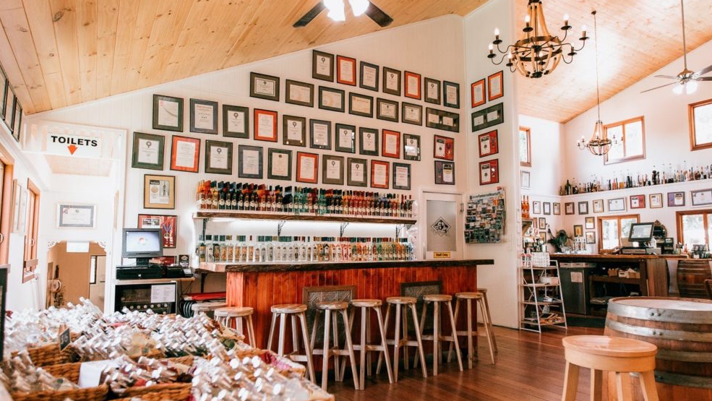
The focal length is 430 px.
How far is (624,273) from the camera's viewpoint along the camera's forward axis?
672 centimetres

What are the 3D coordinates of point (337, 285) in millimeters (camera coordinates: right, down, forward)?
(-177, 847, 4214)

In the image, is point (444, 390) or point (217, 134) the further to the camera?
point (217, 134)

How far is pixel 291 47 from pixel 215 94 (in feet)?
4.03

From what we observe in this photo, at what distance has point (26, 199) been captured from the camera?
561 centimetres

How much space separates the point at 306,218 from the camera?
5929 millimetres

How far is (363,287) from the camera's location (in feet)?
14.3

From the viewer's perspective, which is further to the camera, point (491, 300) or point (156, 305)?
point (491, 300)

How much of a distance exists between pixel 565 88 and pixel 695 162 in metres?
3.12

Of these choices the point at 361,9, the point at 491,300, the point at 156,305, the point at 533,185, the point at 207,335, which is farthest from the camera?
the point at 533,185

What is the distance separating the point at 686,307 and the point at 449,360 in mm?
2907

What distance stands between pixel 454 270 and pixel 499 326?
2295 millimetres

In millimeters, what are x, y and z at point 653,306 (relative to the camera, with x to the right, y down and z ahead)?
(1475, 529, 2033)

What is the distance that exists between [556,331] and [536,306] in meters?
0.51

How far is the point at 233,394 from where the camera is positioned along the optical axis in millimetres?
1104

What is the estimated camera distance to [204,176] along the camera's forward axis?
18.3 feet

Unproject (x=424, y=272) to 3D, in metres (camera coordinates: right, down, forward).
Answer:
(0.78, 0.82, 4.76)

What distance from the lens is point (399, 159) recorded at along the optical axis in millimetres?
7094

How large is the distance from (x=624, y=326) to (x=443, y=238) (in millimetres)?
5366

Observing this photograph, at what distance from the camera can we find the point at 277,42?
5.57 m

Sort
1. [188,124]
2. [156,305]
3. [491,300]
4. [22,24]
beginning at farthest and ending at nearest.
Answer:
[491,300]
[188,124]
[156,305]
[22,24]

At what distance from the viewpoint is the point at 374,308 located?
14.2 feet

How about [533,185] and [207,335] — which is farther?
[533,185]
